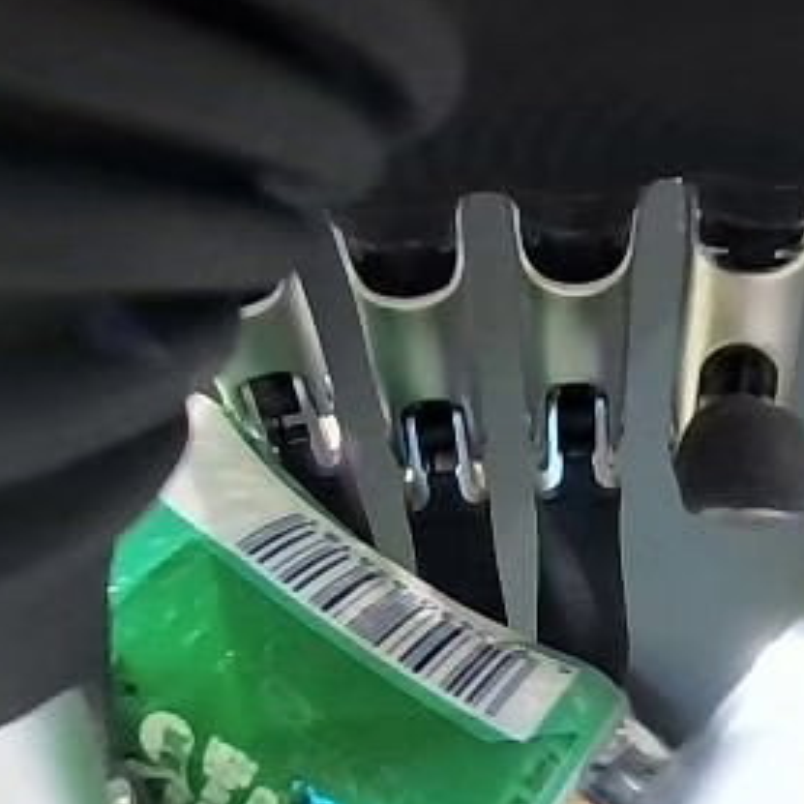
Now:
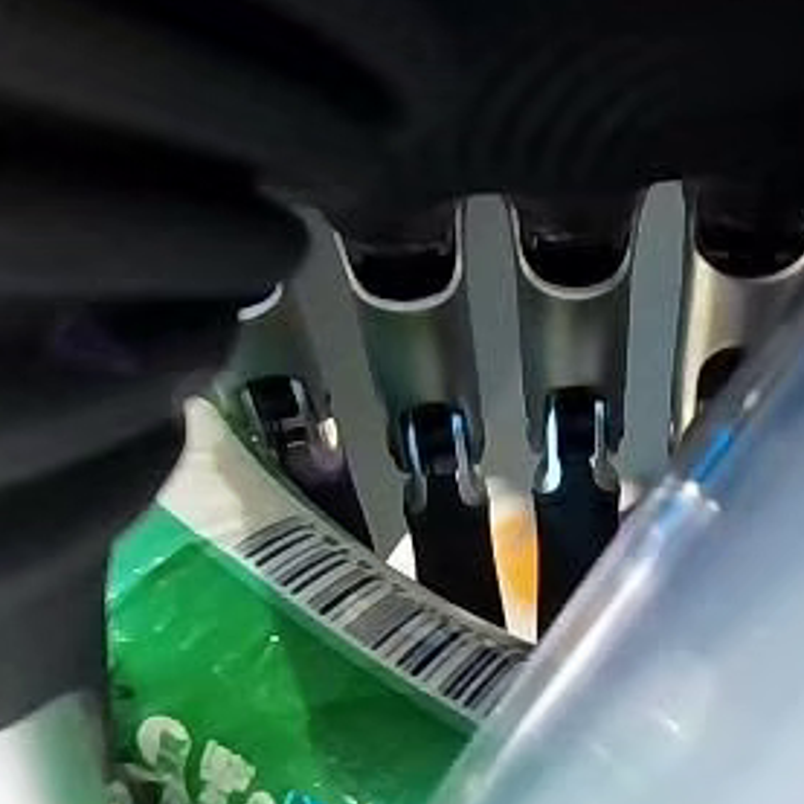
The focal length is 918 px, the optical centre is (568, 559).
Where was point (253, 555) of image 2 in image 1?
moved
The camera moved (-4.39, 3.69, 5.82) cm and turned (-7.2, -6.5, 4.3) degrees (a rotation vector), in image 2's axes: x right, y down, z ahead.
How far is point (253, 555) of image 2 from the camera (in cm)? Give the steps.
Same point in image 1: it moved, so can't triangulate
Estimated depth ≈ 11.1 cm
